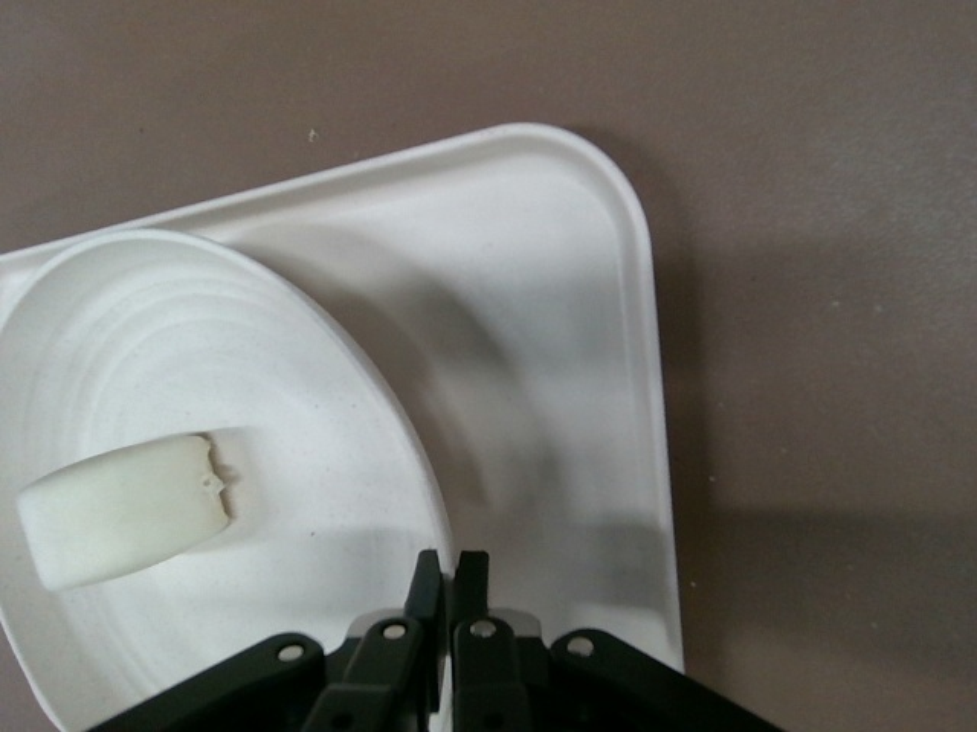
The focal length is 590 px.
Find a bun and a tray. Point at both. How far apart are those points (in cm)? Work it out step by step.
Bun: pixel (122, 511), depth ≈ 17.2 cm
Tray: pixel (565, 305), depth ≈ 15.5 cm
Gap in the image plane ≈ 14.0 cm
Depth gap = 17.2 − 15.5 = 1.7 cm
Straight-line distance = √(gap in the image plane² + depth gap²) = √(14.0² + 1.7²) = 14.1 cm
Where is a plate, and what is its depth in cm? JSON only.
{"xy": [154, 351], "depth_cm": 18.6}
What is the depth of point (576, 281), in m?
0.152
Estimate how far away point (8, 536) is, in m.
0.201
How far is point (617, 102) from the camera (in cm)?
14.8
